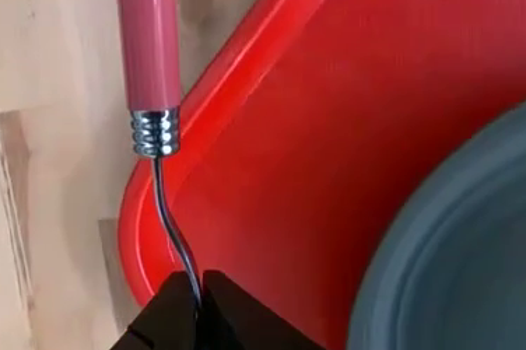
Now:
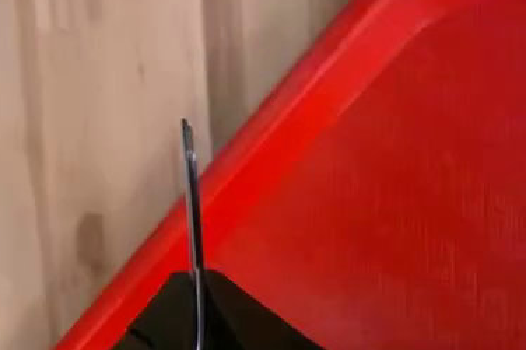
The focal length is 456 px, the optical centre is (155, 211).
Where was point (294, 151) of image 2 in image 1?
out of view
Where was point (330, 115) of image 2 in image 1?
out of view
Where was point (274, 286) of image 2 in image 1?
[402, 3]
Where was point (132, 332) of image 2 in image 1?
on the gripper
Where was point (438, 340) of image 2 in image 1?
out of view
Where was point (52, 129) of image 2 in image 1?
out of view
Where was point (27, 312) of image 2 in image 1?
[123, 91]
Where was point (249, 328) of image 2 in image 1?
on the gripper
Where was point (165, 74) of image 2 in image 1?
out of view
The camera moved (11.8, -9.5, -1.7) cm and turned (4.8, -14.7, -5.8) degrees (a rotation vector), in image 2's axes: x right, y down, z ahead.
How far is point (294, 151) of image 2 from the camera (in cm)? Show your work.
Same point in image 1: out of view, so can't triangulate
Depth by eye ≈ 18.1 cm
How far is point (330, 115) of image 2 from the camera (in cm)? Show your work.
Same point in image 1: out of view, so can't triangulate
Depth by eye ≈ 17.6 cm
